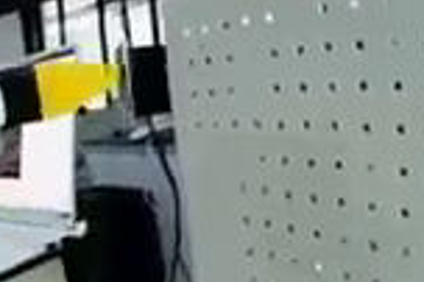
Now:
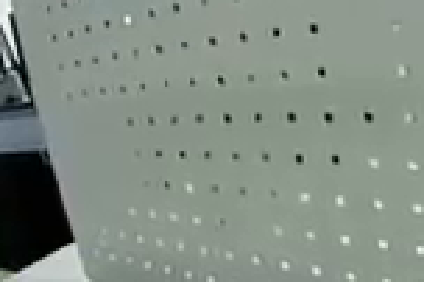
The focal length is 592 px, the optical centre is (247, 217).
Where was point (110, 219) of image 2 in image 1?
out of view
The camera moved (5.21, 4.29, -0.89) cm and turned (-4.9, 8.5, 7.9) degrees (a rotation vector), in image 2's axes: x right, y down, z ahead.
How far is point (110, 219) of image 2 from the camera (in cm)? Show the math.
Match in image 1: out of view, so can't triangulate
Depth by eye ≈ 51.9 cm
